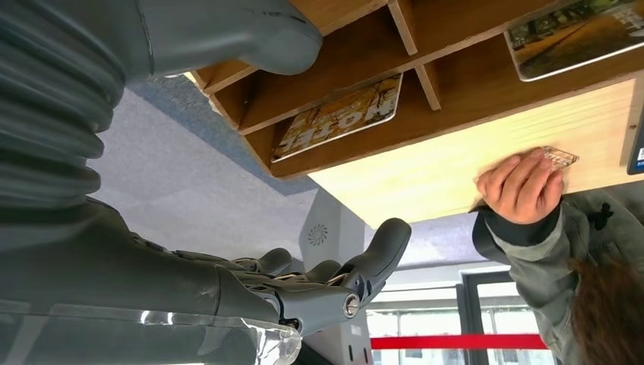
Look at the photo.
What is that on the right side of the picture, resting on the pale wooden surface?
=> It is a person's hand, holding a small patterned item.
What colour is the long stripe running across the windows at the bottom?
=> The stripe is red.
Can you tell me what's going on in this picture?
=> A grey robotic hand is near a wooden shelf with compartments holding picture cards, while a person with long brown hair rests a hand on a light wooden surface, with windows in the background.
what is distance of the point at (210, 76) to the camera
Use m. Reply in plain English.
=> Roughly 0.190 m.
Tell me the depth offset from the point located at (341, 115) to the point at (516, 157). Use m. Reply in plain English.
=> It's 0.285 m deeper.
